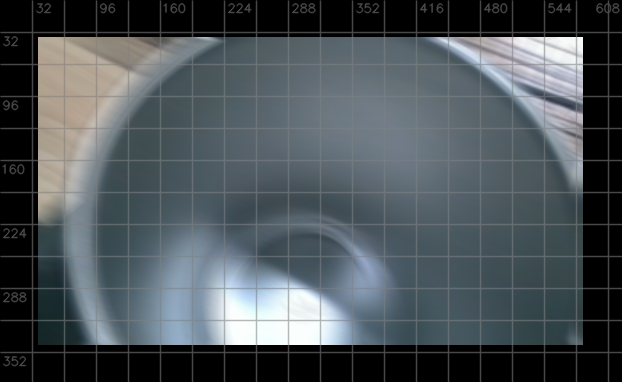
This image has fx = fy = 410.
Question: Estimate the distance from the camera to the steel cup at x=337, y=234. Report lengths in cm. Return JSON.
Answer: {"answer_cm": 11.9}

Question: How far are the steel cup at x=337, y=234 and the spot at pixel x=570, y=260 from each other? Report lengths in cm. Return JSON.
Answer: {"answer_cm": 6.0}

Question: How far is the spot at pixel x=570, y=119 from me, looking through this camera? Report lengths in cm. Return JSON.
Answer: {"answer_cm": 27.8}

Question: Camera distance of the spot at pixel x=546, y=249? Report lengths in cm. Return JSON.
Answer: {"answer_cm": 7.5}

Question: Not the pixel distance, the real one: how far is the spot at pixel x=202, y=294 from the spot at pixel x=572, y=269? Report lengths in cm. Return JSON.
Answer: {"answer_cm": 7.7}

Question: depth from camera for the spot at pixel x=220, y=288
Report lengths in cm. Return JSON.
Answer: {"answer_cm": 10.9}

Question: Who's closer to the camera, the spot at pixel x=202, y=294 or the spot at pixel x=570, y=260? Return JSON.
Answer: {"answer": "spot at pixel x=570, y=260"}

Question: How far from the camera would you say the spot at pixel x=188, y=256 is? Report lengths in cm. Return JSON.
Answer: {"answer_cm": 9.7}

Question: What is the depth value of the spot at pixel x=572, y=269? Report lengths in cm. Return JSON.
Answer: {"answer_cm": 6.9}

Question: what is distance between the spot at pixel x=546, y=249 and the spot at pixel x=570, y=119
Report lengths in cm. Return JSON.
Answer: {"answer_cm": 24.7}

